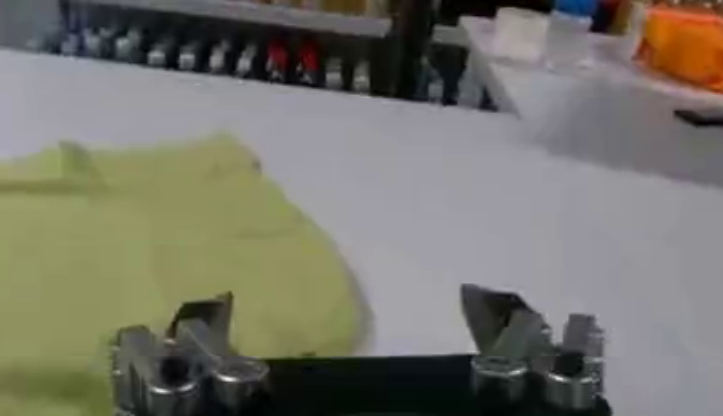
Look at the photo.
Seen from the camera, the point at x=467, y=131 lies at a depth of 68.0 cm.
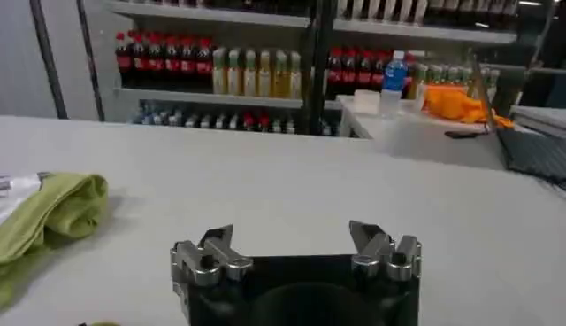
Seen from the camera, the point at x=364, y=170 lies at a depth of 57.1 cm.
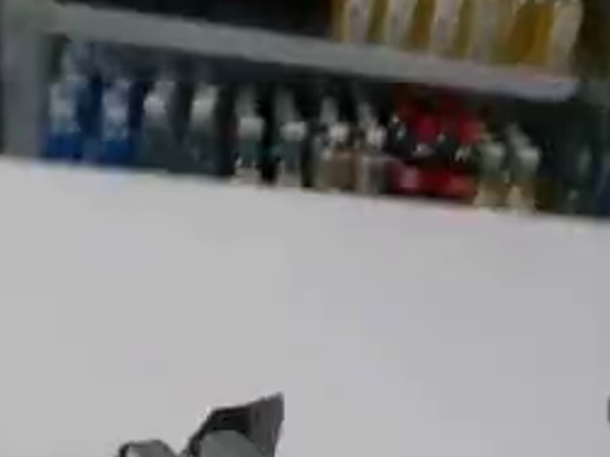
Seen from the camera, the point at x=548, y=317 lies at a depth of 52.0 cm.
